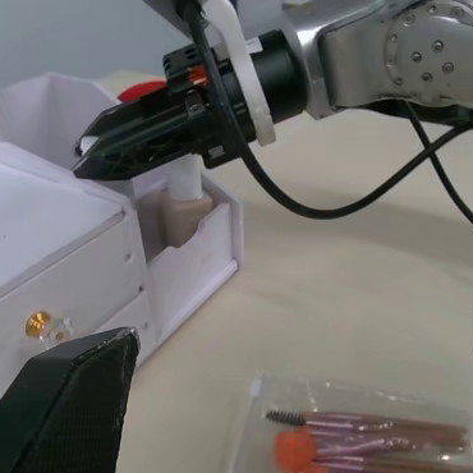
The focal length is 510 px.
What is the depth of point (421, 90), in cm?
25.9
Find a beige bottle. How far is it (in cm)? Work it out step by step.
Pixel: (183, 203)
Endpoints: (160, 208), (207, 193)
Apparent span = sqrt((207 - 160)^2 + (208 - 193)^2) = 49 px
Actual span ≈ 3.7 cm
Depth = focal length * actual span / apparent span = 510 * 3.7 / 49 = 38.5 cm
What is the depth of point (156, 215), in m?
0.37
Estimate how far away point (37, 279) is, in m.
0.25
